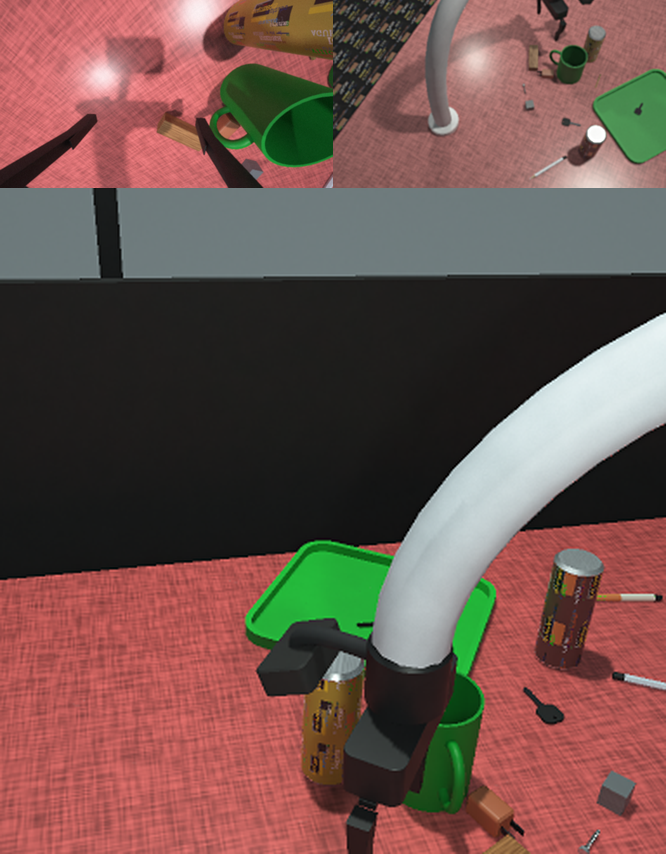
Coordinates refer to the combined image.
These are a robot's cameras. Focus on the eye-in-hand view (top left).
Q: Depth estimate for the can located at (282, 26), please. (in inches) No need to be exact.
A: approx. 3in
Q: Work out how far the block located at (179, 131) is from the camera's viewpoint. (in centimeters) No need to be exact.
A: approx. 21cm
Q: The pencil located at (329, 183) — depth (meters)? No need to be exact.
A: approx. 0.29m
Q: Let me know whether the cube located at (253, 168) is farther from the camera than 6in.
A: yes
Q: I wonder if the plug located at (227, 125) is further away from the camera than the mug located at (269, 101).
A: yes
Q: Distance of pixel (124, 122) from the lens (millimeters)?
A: approx. 239mm
